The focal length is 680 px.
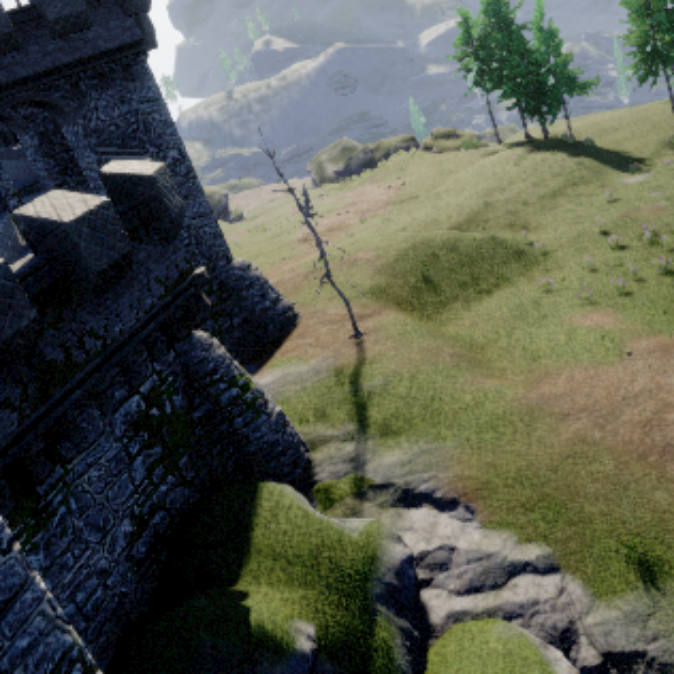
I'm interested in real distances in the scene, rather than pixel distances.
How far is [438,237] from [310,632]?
21334mm

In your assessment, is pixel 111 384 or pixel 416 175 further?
pixel 416 175

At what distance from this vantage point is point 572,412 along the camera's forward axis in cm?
1965

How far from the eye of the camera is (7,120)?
30999mm

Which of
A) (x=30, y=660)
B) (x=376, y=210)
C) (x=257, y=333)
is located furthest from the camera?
(x=376, y=210)

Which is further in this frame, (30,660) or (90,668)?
(90,668)

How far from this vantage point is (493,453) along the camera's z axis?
63.4ft

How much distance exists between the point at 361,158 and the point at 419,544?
60.0m

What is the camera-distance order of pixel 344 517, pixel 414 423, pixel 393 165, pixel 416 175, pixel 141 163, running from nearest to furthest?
pixel 141 163 < pixel 344 517 < pixel 414 423 < pixel 416 175 < pixel 393 165

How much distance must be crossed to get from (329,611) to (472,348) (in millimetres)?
12008

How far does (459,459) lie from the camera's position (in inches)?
770

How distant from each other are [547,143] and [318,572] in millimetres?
37900

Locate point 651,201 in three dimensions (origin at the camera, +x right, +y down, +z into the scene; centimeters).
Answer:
(1600, -691, 3284)

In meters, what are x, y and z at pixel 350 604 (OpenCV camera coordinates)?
(0.38, 5.54, 15.97)

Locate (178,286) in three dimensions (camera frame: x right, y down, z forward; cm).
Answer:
(-411, -146, 1834)

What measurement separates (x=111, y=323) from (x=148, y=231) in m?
2.62

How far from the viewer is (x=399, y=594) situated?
53.7ft

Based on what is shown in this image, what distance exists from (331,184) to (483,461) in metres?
61.5

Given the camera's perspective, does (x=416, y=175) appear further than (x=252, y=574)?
Yes

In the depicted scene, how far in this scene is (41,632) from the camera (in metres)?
9.04

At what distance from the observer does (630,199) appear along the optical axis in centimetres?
3389

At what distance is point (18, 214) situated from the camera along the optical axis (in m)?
14.9

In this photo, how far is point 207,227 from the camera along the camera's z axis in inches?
1114
